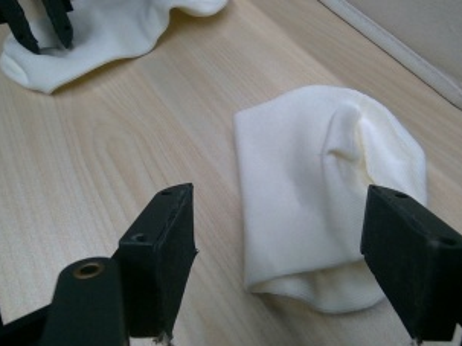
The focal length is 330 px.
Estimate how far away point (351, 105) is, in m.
0.15
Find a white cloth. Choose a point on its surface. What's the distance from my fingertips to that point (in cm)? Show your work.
Where the fingertips would meet: pixel (272, 202), depth ≈ 11.2 cm
White cloth: pixel (324, 144), depth ≈ 13.1 cm
Forward = object depth − fingertip depth = 13.1 − 11.2 = 1.9 cm
Right of the fingertips ≈ 2.2 cm
Down from the fingertips ≈ -2.2 cm
Straight-line distance = √(forward² + right² + down²) = √(1.9² + 2.2² + (-2.2)²) = 3.6 cm
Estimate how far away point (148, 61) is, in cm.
20.5
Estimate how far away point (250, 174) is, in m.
0.15
